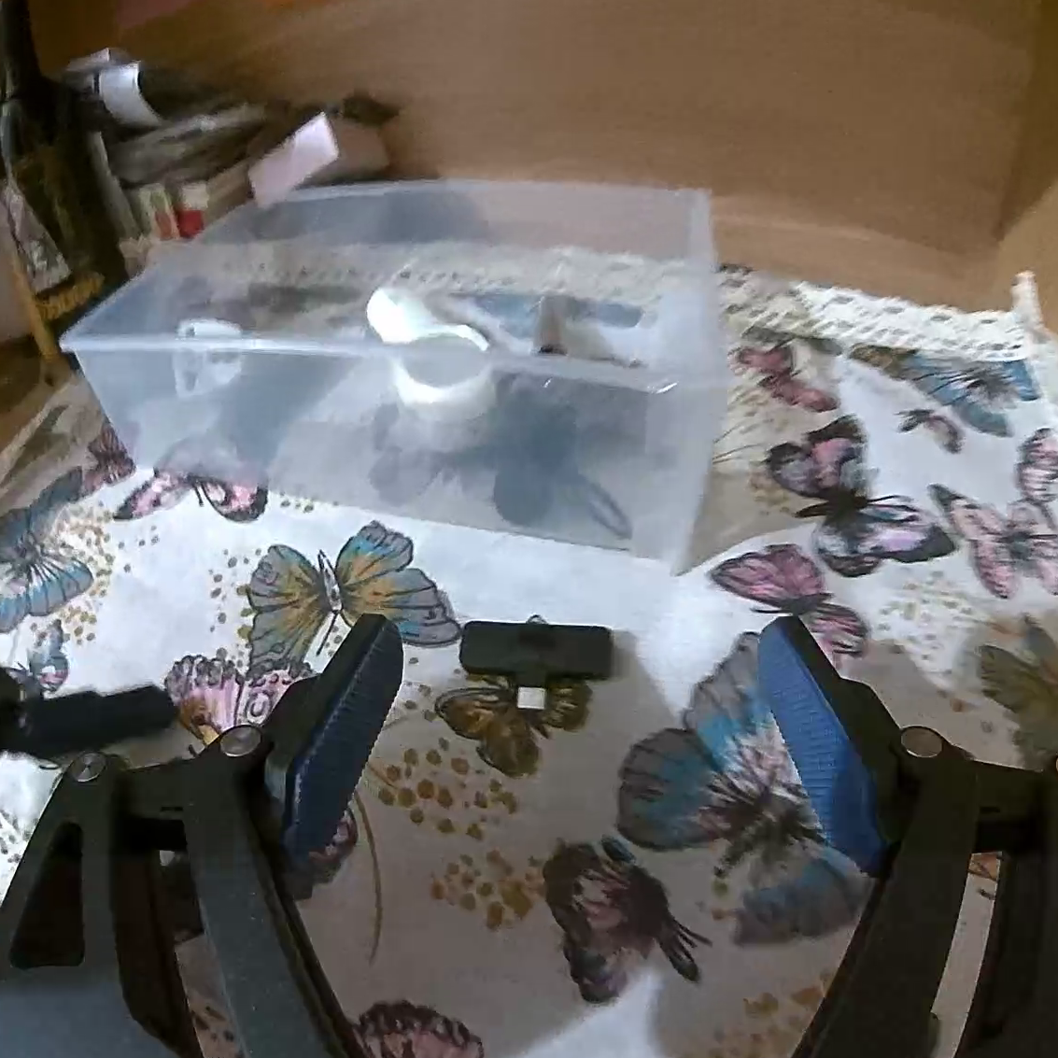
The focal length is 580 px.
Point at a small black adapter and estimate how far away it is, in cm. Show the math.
Location: (537, 649)
Edge pixels: (461, 664), (612, 664)
Apparent span = 612 - 461 = 151 px
Actual span ≈ 4.3 cm
Distance = focal length · actual span / apparent span = 580 · 4.3 / 151 = 16.5 cm
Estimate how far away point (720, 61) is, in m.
0.273
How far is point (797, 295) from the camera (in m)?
0.304
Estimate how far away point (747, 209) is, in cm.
33.9
